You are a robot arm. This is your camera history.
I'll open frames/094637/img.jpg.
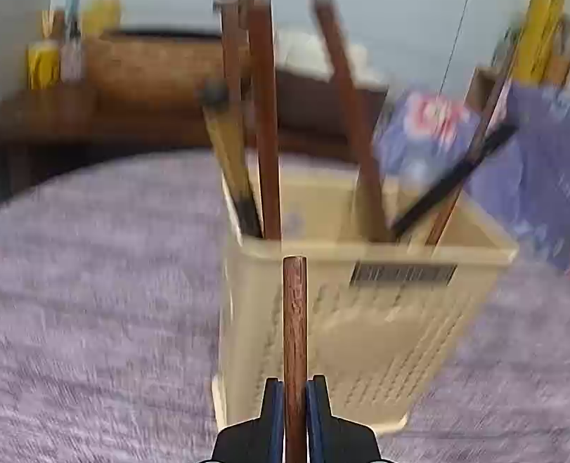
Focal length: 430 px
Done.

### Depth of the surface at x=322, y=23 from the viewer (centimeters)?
12.1cm.

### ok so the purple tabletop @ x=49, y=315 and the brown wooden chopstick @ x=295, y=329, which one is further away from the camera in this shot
The purple tabletop.

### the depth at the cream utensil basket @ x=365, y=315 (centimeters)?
19.7cm.

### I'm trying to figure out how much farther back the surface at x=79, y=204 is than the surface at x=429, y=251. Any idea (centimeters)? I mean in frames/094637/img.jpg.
27.5cm.

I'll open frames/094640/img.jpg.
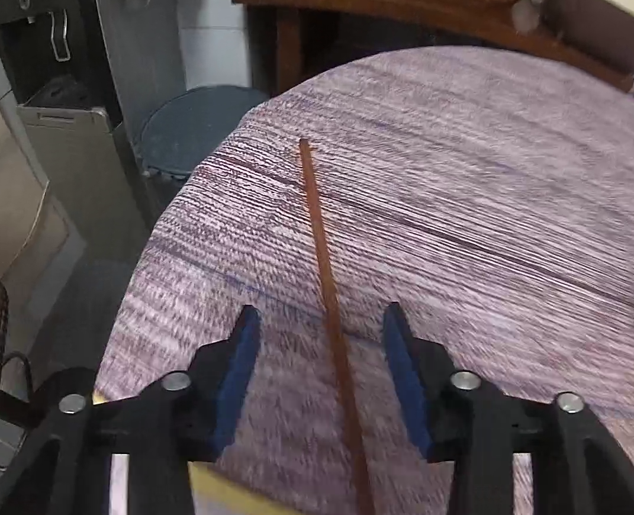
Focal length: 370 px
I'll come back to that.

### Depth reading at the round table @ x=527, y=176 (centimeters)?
23.5cm.

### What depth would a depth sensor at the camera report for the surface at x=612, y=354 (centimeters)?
15.7cm.

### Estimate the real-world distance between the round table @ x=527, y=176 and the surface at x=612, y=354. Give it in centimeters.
14.5cm.

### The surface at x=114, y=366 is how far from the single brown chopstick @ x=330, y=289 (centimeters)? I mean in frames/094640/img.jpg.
11.5cm.

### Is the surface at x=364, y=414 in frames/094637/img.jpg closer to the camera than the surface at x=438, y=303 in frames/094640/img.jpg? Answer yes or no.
No.

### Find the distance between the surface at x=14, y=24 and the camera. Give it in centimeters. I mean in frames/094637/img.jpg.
77.6cm.

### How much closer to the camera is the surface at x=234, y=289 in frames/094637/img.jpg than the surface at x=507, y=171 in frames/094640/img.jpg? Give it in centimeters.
4.7cm.

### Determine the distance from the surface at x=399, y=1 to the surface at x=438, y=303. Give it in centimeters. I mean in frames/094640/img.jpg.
54.2cm.

